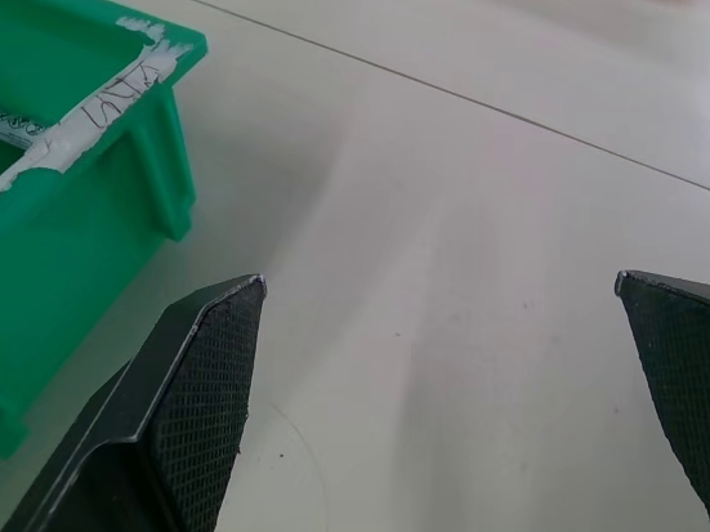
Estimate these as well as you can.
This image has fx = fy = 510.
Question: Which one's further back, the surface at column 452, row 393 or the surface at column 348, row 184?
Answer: The surface at column 348, row 184.

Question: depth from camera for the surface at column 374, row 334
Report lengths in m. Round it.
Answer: 0.18 m from the camera.

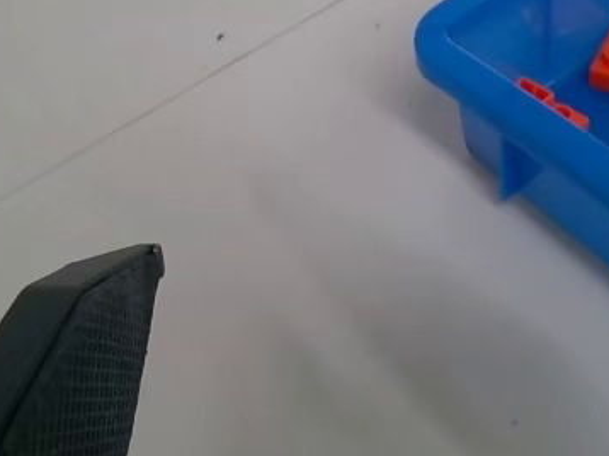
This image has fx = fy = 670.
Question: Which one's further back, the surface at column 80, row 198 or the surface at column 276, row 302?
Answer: The surface at column 80, row 198.

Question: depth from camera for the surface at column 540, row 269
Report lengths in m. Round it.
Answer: 0.21 m from the camera.

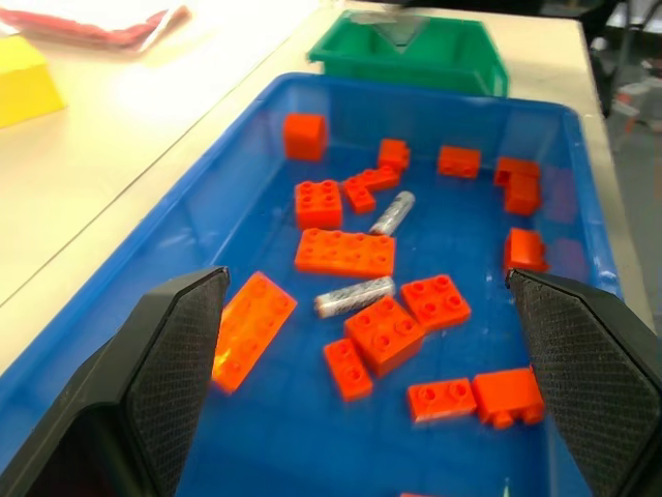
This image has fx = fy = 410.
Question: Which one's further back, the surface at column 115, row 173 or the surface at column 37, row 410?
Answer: The surface at column 115, row 173.

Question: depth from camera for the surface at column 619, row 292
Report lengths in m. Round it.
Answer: 0.18 m from the camera.

